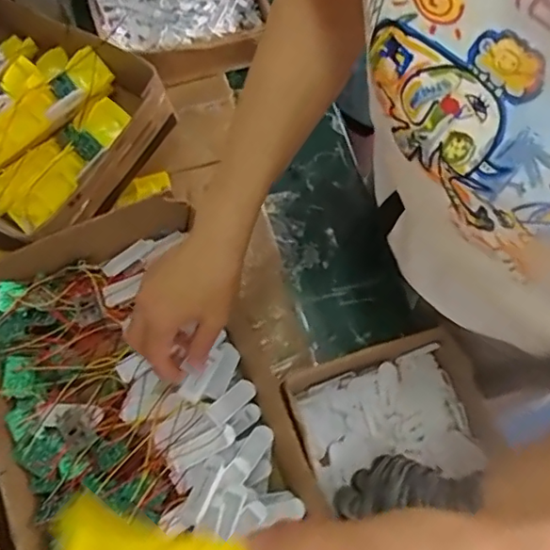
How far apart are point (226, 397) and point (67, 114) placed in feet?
1.139

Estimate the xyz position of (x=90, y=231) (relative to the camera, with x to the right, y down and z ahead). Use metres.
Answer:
(-0.181, -0.044, 0.547)

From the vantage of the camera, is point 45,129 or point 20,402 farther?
point 45,129

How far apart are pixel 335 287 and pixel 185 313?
0.216m

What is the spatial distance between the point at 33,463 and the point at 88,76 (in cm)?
38.2

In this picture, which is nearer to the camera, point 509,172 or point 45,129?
point 509,172

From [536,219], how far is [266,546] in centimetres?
19.1

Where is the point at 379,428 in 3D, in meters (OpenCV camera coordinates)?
(0.100, 0.147, 0.544)

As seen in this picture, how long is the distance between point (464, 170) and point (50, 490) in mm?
432

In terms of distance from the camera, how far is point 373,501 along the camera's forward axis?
0.452m

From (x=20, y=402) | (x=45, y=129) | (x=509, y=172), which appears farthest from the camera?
(x=45, y=129)

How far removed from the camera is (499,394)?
0.539 meters

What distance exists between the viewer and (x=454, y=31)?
239 millimetres

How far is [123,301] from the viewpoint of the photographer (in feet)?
1.830

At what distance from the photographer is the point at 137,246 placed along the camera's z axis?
578 mm

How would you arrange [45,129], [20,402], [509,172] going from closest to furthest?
[509,172] → [20,402] → [45,129]

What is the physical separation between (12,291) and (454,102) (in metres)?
0.452

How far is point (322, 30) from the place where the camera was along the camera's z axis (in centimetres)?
41.0

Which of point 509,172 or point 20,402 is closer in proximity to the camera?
point 509,172

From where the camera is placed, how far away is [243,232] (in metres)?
0.442

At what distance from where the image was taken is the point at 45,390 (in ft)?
1.702

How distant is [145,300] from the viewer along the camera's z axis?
446 millimetres

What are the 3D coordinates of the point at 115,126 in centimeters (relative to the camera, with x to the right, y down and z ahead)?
(-16.6, -15.5, 57.4)
